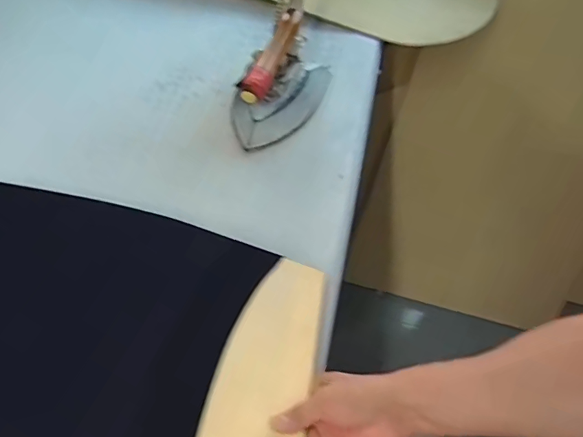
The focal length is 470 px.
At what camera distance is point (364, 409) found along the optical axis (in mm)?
456

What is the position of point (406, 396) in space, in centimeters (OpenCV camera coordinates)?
(10.2, 16.0, 44.6)

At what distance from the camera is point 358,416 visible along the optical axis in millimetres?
456

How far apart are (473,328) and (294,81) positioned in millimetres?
1211

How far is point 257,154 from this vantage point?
2.262ft

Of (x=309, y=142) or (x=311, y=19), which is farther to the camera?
(x=311, y=19)

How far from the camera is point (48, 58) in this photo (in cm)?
71.8

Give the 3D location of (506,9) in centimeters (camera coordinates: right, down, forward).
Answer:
(50.0, -49.0, 112.6)

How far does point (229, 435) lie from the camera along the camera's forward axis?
477mm

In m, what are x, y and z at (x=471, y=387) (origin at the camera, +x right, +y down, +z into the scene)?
(0.152, 0.142, 0.424)

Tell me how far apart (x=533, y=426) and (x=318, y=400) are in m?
0.179

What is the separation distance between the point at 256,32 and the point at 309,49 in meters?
0.106

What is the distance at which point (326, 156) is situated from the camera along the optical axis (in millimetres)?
691

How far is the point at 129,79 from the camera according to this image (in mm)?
728

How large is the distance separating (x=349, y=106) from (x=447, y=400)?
0.462m

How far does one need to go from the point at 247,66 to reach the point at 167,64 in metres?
0.130

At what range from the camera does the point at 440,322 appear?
1636 mm

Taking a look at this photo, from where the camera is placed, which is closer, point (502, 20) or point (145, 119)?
point (145, 119)

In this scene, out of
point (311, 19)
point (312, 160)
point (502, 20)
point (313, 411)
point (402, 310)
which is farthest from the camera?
point (402, 310)

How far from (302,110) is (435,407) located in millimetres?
428

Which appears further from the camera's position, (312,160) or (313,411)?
(312,160)

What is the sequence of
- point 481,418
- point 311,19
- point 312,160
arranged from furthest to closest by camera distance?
point 311,19 → point 312,160 → point 481,418

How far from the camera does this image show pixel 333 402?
46.6 cm
